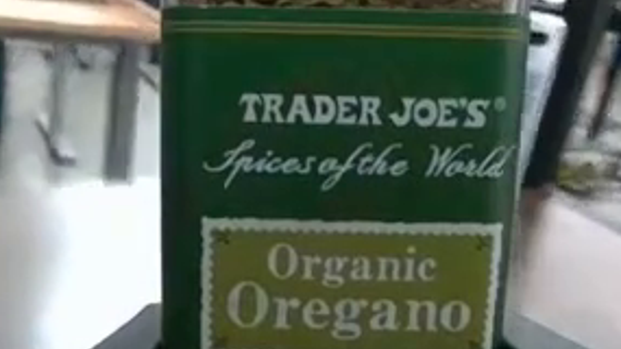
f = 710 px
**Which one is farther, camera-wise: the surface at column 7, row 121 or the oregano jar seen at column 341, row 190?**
The surface at column 7, row 121.

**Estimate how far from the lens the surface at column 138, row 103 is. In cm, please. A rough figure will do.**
199 cm.

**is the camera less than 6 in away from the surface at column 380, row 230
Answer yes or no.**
Yes.

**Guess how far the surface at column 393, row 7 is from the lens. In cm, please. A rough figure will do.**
8 cm.

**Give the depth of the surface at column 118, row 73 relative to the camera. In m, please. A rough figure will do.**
1.91 m.

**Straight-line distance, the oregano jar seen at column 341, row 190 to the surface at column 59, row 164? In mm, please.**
3013 mm.

